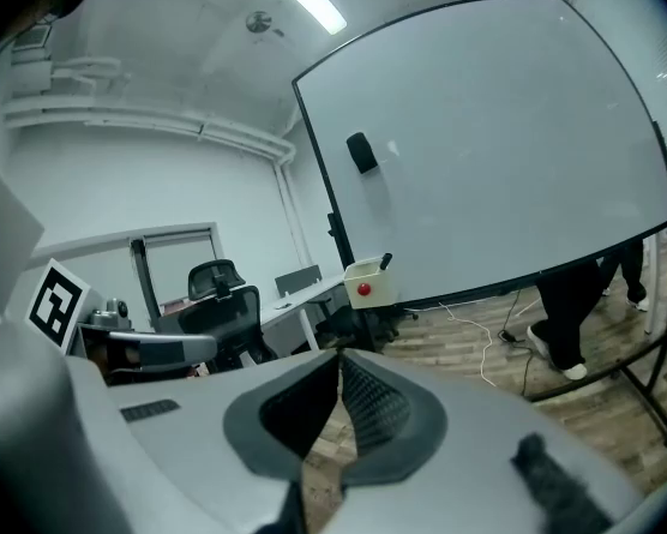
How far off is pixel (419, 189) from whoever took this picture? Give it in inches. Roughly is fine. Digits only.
16
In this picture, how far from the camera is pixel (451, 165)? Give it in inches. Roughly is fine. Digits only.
14
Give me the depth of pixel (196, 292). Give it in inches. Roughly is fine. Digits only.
34
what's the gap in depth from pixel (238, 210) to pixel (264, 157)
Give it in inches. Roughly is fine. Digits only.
18
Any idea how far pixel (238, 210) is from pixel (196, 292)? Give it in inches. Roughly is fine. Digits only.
60
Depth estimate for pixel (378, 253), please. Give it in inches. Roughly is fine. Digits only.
20
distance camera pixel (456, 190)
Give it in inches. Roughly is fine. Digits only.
14
